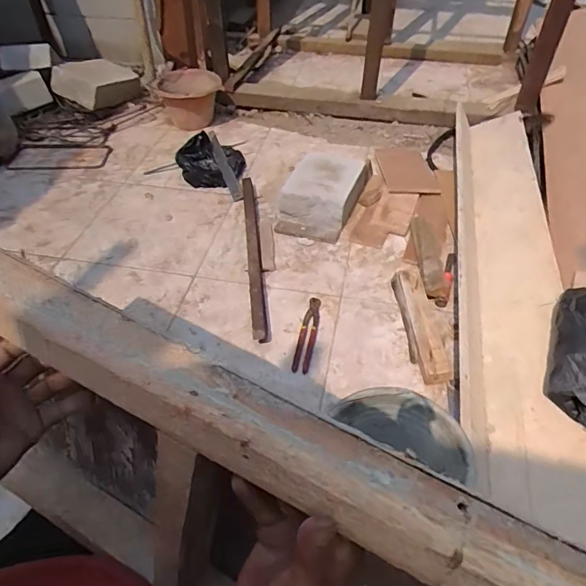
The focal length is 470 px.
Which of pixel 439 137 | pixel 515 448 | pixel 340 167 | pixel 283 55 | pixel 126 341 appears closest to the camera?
pixel 126 341

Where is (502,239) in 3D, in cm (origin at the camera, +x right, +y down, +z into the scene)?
(57.5, -14.6, 128.8)

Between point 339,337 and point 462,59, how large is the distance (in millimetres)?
1794

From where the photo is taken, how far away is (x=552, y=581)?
0.943 feet

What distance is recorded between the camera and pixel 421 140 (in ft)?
5.635

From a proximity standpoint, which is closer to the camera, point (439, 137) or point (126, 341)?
point (126, 341)

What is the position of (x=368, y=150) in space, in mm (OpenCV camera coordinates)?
(267, -504, 1662)

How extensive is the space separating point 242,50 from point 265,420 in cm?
237.1

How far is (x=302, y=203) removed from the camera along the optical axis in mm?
1366

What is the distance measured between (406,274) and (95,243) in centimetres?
88.1

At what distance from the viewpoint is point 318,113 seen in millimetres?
1876

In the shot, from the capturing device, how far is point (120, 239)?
4.451 ft

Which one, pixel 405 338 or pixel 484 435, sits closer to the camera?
pixel 484 435

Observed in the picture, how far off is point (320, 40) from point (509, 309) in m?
1.852

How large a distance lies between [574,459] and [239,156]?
1.258 m

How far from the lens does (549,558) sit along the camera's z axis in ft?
0.981

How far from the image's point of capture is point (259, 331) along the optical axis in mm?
1068

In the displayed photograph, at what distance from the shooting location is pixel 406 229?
4.497 ft

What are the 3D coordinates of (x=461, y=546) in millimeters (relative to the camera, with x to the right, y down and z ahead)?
(106, 159, 295)

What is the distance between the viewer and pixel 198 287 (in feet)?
4.079

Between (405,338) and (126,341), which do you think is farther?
(405,338)

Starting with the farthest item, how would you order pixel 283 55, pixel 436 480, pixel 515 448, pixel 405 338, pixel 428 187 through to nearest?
pixel 283 55 → pixel 428 187 → pixel 405 338 → pixel 515 448 → pixel 436 480

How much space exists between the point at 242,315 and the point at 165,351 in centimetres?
79.6
